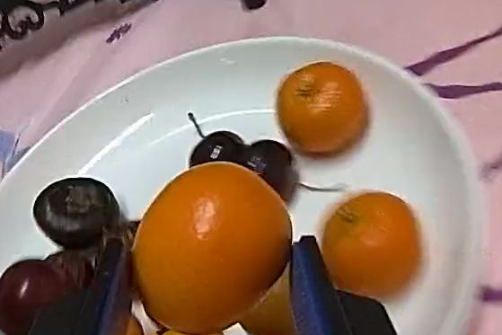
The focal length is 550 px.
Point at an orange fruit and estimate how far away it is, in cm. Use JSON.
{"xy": [215, 239], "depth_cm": 11.6}
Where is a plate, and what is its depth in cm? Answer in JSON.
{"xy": [135, 137], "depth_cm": 32.7}
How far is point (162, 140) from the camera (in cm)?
32.2
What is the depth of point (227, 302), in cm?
11.6
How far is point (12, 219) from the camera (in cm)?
29.8
